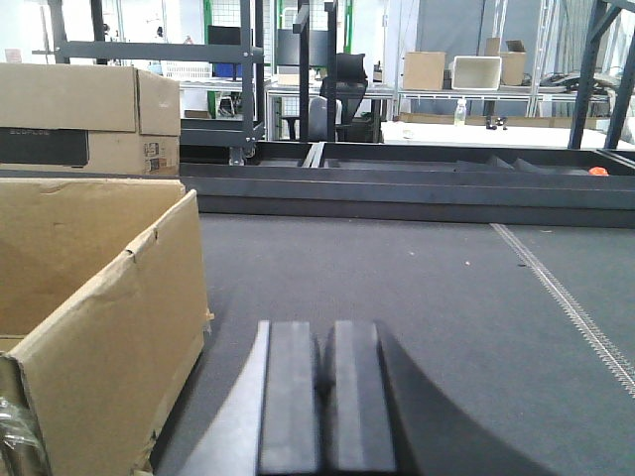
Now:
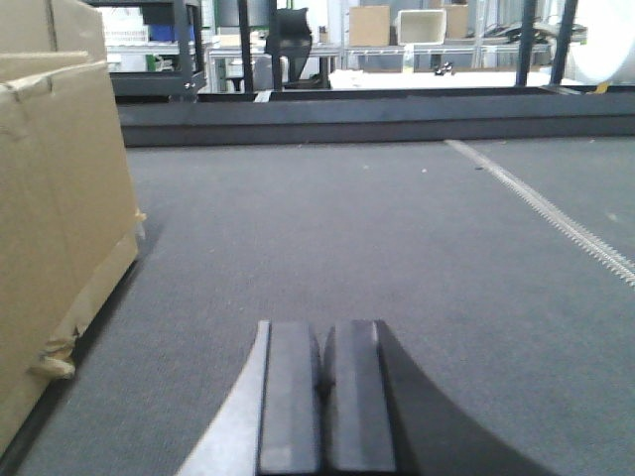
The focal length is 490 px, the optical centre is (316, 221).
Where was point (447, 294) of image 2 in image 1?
[480, 421]
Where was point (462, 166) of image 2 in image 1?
[505, 260]
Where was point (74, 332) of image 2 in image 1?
[152, 435]
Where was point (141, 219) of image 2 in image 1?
[209, 318]
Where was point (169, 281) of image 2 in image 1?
[230, 379]
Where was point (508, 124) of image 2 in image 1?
[554, 212]
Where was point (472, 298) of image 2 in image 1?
[503, 430]
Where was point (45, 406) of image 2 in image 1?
out of view
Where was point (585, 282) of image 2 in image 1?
[612, 419]
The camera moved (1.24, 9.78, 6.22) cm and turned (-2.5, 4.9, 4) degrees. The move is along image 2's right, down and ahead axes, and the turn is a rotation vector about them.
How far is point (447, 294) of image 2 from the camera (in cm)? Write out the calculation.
Match in image 1: (480, 421)
Lens distortion: small
Without the rotation = (480, 421) rotated by (2.5, -4.9, -4) degrees = (445, 382)
Disparity in y = 382 - 294 = 88 px
Pixels from centre = 382 - 221 = 161 px
Depth = (focal length · move down - pixels from centre · move ahead) / disparity = (490 · 9.78 - 161 · 6.22) / 88 = (4792.2 - 1001.42) / 88 = 3790.78 / 88 = 43.1 cm
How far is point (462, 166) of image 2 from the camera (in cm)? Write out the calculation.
Match in image 1: (505, 260)
Lens distortion: small
Without the rotation = (505, 260) rotated by (2.5, -4.9, -4) degrees = (459, 226)
Disparity in y = 226 - 166 = 60 px
Pixels from centre = 226 - 221 = 5 px
Depth = (focal length · move down - pixels from centre · move ahead) / disparity = (490 · 9.78 - 5 · 6.22) / 60 = (4792.2 - 31.1) / 60 = 4761.1 / 60 = 79.4 cm
